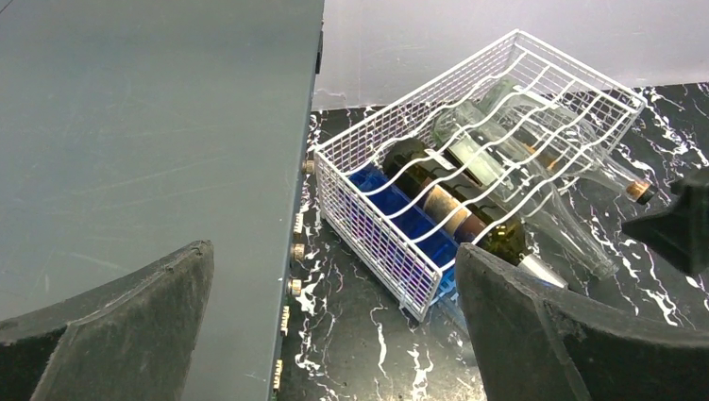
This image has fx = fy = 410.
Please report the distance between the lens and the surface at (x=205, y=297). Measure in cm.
Approximately 14.1 centimetres
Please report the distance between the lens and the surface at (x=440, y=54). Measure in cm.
Approximately 65.8 centimetres
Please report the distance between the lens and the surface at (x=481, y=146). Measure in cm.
Approximately 56.6 centimetres
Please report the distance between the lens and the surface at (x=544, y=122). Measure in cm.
Approximately 57.2 centimetres
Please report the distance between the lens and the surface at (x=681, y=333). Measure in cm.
Approximately 7.3 centimetres
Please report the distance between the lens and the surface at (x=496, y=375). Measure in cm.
Approximately 11.5 centimetres
